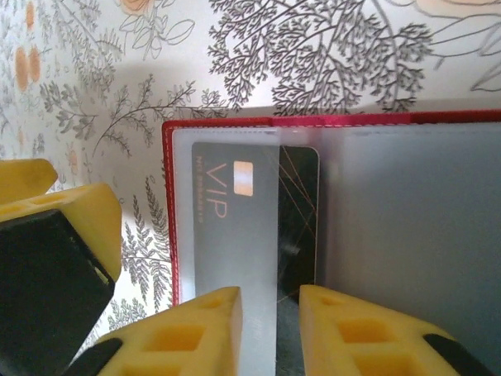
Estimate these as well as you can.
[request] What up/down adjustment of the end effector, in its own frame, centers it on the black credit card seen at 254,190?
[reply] 2.0 centimetres up
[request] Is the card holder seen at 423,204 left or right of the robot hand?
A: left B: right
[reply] B: right
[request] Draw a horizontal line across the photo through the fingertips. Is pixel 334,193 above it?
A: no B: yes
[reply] B: yes
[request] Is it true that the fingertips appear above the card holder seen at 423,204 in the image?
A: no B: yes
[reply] A: no
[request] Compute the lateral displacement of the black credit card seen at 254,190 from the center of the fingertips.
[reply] 0.5 centimetres left
